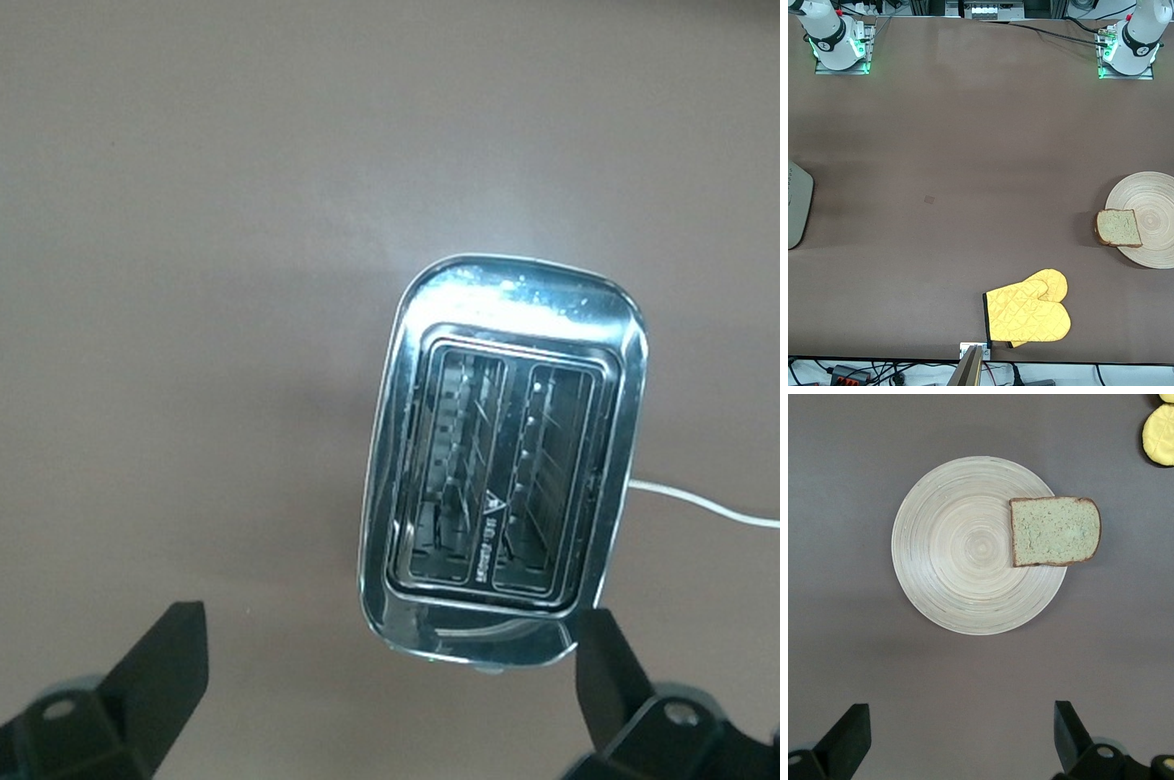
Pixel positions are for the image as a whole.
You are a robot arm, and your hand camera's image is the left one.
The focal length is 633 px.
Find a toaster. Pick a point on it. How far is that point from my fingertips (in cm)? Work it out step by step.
Where the fingertips would meet: at (396, 620), depth ≈ 16.4 cm
Toaster: at (502, 487), depth ≈ 37.5 cm
Forward = object depth − fingertip depth = 37.5 − 16.4 = 21.1 cm
Right of the fingertips ≈ 4.9 cm
Down from the fingertips ≈ -0.3 cm
Distance = √(forward² + right² + down²) = √(21.1² + 4.9² + (-0.3)²) = 21.7 cm
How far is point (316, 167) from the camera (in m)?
0.52
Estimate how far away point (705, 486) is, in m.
0.57
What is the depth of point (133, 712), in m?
0.12
